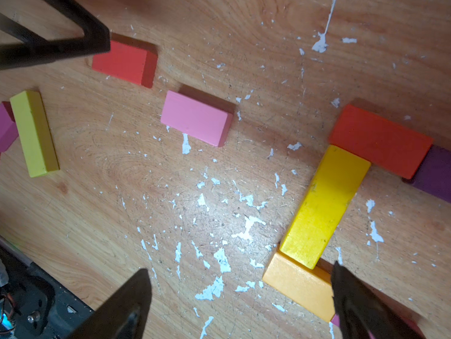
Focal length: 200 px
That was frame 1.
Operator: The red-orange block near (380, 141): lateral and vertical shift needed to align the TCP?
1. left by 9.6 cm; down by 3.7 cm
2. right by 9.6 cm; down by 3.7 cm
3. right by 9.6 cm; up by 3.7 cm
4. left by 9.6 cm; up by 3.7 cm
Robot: 3. right by 9.6 cm; up by 3.7 cm
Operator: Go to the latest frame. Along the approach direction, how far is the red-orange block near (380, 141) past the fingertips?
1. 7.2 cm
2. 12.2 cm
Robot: 1. 7.2 cm
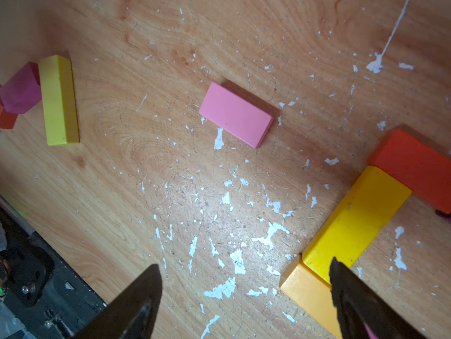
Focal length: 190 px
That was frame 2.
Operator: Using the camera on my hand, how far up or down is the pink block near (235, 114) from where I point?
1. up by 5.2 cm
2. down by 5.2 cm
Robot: 1. up by 5.2 cm
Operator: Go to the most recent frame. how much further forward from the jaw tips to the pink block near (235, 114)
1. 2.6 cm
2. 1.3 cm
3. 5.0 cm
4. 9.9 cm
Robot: 4. 9.9 cm
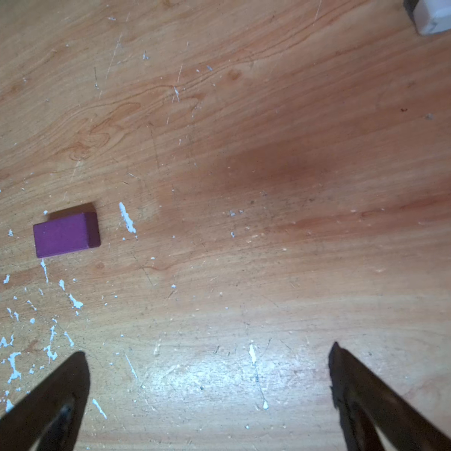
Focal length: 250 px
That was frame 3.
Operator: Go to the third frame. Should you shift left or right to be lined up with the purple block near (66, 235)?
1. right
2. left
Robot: 2. left
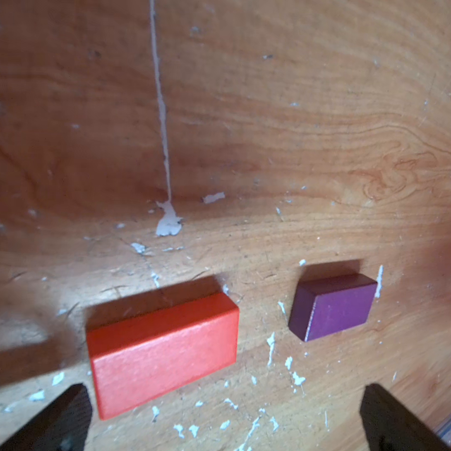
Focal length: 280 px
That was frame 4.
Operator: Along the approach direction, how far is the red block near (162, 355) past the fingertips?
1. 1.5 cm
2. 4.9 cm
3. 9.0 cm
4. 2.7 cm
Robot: 1. 1.5 cm
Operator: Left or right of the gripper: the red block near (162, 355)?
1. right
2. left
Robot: 2. left
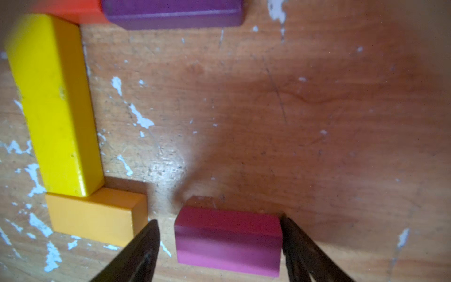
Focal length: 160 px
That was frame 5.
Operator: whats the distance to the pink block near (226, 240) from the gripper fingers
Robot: 0.9 cm.
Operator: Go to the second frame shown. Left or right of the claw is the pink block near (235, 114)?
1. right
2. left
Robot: 2. left
